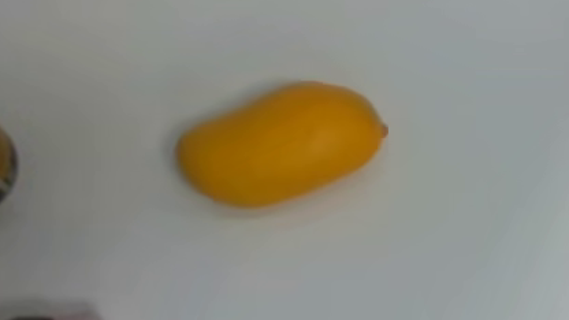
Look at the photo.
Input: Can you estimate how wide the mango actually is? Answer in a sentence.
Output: It's about 6.3 cm across.
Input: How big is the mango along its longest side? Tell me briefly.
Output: around 11.5 cm
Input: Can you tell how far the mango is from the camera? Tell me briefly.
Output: 47.8 cm from the camera.
